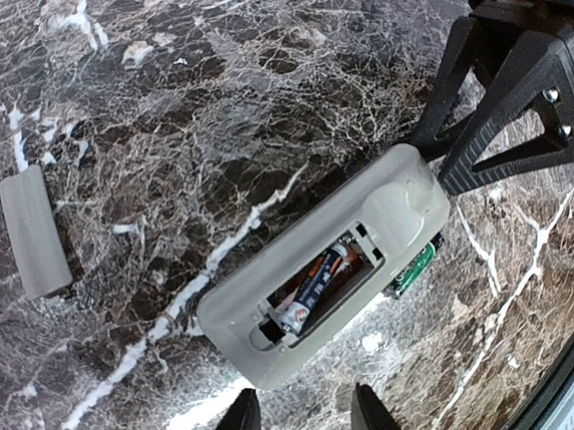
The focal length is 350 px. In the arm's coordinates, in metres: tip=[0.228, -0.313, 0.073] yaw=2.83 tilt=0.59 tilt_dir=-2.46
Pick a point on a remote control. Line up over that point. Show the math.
Remote control: pixel (402, 191)
Going straight down, the gripper lands at: (272, 361)
Offset right in the picture ≈ 0.061 m
Offset up in the picture ≈ 0.070 m
Picture right, in the arm's axes = (cos(yaw), sin(yaw)) = (cos(2.83), sin(2.83)) = (-0.952, 0.307)
Picture up, in the arm's axes = (-sin(yaw), cos(yaw)) = (-0.307, -0.952)
Move = offset right × picture right + offset up × picture up = 0.061 × (-0.952, 0.307) + 0.070 × (-0.307, -0.952) = (-0.080, -0.048) m
New position = tip + move = (0.228, -0.313) + (-0.080, -0.048) = (0.148, -0.361) m
Distance to move = √((-0.080)² + (-0.048)²) = 0.093 m
Lined up to begin with (within 0.02 m)? 0.093 ≥ 0.02, so no
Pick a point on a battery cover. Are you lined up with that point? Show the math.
Battery cover: pixel (35, 233)
Going straight down, the gripper lands at: (272, 361)
Offset right in the picture ≈ -0.099 m
Offset up in the picture ≈ 0.052 m
Picture right, in the arm's axes = (cos(yaw), sin(yaw)) = (cos(2.83), sin(2.83)) = (-0.952, 0.307)
Picture up, in the arm's axes = (-sin(yaw), cos(yaw)) = (-0.307, -0.952)
Move = offset right × picture right + offset up × picture up = -0.099 × (-0.952, 0.307) + 0.052 × (-0.307, -0.952) = (0.078, -0.080) m
New position = tip + move = (0.228, -0.313) + (0.078, -0.080) = (0.306, -0.393) m
Distance to move = √(0.078² + (-0.080)²) = 0.112 m
Lined up (within 0.02 m)? 0.112 ≥ 0.02, so no
